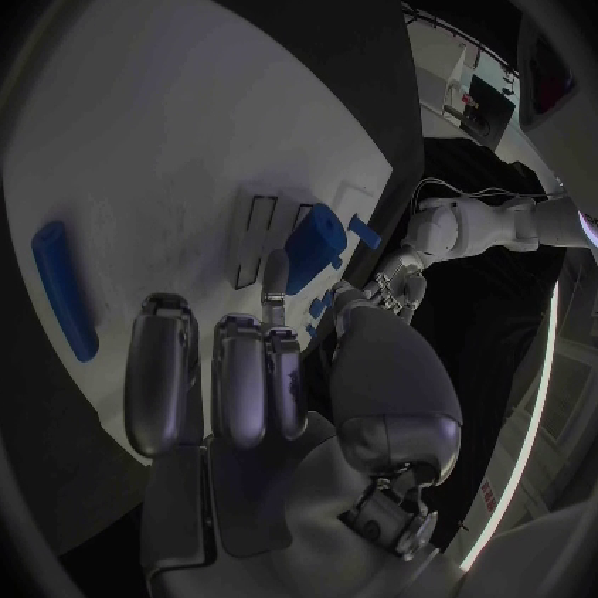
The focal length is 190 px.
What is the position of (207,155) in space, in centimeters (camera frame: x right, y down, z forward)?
(-4.3, -5.4, 7.4)

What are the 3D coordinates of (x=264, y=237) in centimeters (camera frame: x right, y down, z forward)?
(-2.3, -3.3, 12.5)

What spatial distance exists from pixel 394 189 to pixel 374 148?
0.20m

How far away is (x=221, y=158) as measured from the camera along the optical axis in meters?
0.08

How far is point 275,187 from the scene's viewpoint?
11.8 centimetres

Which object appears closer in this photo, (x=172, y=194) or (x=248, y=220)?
(x=172, y=194)

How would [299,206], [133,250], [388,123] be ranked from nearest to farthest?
[133,250] → [299,206] → [388,123]

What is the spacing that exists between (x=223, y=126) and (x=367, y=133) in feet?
0.52

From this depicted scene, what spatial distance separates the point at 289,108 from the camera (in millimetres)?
90

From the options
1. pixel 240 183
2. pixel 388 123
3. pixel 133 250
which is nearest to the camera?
pixel 133 250

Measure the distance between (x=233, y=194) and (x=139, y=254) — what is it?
55mm

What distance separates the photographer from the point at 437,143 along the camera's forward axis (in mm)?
903

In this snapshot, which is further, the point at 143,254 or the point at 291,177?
the point at 291,177

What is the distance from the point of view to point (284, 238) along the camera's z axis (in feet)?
0.47

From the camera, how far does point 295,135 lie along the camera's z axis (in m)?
0.10

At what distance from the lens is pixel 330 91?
0.333 feet

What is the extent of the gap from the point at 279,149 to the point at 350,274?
1.182 feet

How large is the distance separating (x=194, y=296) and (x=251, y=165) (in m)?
0.07

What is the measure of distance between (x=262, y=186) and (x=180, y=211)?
5.1cm

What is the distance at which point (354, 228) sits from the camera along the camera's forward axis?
8.95 inches

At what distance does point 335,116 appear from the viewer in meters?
0.12

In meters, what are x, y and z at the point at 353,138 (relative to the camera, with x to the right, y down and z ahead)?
(0.050, -0.120, 0.150)

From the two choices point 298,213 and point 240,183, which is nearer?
point 240,183
